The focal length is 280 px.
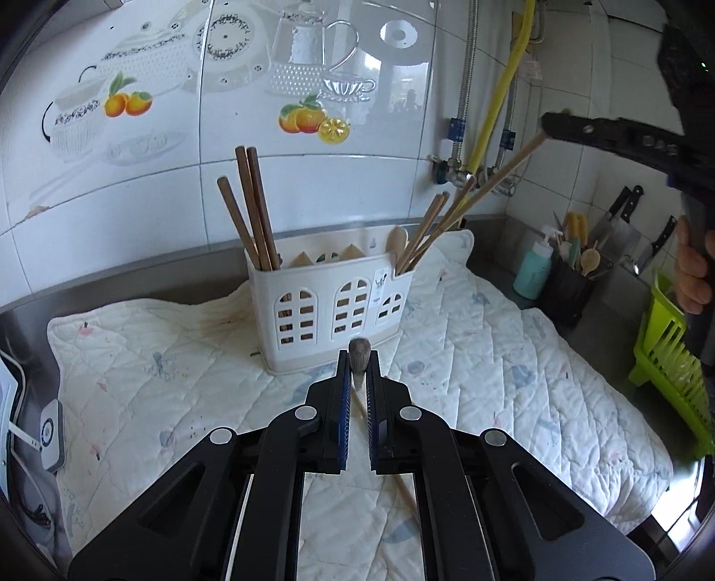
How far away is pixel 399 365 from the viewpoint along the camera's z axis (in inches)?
13.40

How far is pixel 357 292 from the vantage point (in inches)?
11.50

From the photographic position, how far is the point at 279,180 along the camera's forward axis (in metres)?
0.332

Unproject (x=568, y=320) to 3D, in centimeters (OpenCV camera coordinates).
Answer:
(43.8, 6.6, 45.5)

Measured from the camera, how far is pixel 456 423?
272mm

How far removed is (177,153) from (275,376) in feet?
0.961

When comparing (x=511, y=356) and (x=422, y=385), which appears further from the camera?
(x=511, y=356)

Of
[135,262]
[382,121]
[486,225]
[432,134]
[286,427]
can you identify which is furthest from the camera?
[486,225]

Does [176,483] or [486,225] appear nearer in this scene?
[176,483]

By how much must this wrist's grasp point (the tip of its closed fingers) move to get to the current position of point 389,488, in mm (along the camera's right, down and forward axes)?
(28, 150, 76)

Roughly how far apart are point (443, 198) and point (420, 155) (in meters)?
0.258

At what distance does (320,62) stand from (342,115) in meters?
0.083

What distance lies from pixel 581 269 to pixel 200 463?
676 mm

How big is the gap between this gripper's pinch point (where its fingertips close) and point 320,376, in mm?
199

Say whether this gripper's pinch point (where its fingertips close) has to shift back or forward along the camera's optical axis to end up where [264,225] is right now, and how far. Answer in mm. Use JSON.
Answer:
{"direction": "forward", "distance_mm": 70}

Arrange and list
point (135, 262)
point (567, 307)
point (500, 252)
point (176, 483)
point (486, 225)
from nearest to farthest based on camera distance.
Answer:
point (176, 483)
point (135, 262)
point (567, 307)
point (486, 225)
point (500, 252)

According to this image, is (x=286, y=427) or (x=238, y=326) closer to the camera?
(x=286, y=427)

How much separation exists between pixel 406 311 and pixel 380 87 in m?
0.346

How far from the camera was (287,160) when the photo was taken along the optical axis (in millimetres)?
321

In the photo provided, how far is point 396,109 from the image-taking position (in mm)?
348

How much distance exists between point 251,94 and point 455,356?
431 mm

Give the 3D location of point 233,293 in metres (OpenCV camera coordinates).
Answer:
(-0.161, 0.006, 0.326)

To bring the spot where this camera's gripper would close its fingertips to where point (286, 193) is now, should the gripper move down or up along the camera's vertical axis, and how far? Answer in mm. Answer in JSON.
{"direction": "up", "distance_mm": 163}

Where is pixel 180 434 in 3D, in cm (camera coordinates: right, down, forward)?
(-18.8, 15.2, 21.3)

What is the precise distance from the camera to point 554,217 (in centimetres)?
50.2

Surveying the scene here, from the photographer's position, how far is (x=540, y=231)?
0.543 m

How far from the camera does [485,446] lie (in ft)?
0.201
